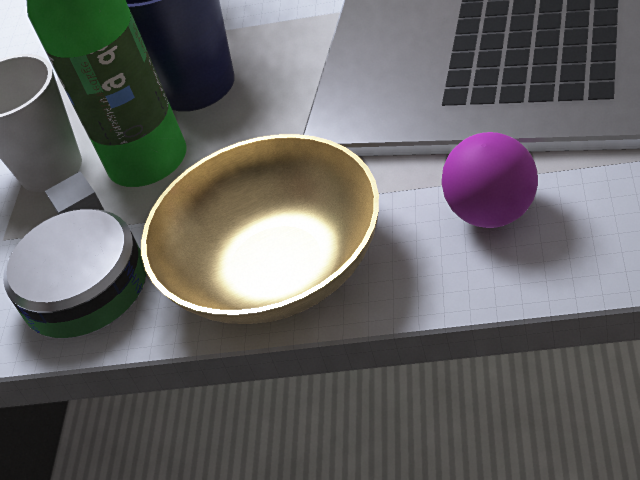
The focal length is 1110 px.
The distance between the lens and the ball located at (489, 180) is 24.9 in.
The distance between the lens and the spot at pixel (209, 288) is 26.8 in.
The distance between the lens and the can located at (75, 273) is 26.6 in.
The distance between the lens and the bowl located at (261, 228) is 28.0 in.
